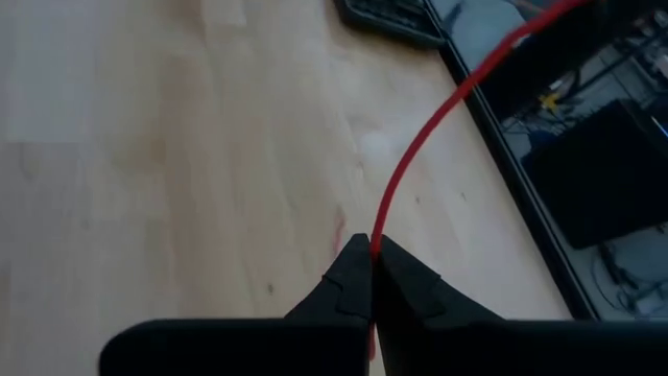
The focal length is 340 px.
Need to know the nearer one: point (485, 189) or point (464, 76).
point (485, 189)
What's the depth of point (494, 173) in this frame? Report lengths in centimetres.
42.9
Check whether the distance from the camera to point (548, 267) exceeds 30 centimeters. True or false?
True.
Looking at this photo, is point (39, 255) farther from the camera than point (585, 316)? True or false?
False.
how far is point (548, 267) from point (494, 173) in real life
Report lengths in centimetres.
12.6
